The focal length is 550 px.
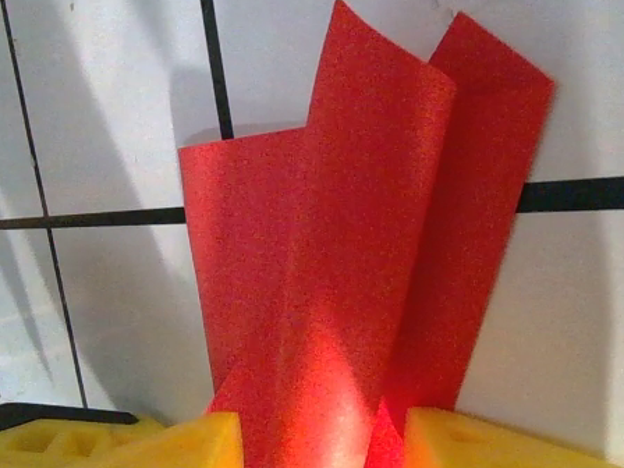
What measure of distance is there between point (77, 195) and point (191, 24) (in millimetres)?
74

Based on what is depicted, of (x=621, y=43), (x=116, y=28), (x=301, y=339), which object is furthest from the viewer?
(x=116, y=28)

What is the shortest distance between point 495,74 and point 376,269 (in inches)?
1.21

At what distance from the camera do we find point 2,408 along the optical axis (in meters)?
0.148

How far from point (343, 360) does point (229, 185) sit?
44 mm

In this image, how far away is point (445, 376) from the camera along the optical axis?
0.085m

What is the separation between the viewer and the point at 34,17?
159 mm

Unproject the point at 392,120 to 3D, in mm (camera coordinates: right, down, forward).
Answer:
(11, -15, 74)

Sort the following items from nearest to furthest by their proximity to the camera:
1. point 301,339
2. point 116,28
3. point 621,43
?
point 621,43
point 301,339
point 116,28

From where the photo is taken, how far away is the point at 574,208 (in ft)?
0.227

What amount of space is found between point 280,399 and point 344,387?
0.013 meters

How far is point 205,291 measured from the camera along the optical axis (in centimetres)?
12.4

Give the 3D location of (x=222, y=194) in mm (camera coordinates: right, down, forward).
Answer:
(-18, -8, 112)

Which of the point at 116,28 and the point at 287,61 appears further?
the point at 116,28

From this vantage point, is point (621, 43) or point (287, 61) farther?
point (287, 61)

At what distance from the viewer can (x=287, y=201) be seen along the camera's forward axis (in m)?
0.099

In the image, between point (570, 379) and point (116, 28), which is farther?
point (116, 28)

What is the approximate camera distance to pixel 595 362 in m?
0.071

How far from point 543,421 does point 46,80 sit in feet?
0.515

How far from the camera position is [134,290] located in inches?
5.91

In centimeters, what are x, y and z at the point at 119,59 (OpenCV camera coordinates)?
(-4.7, -4.2, 13.3)

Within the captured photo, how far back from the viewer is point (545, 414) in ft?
0.253

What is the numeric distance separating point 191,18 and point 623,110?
3.27 inches
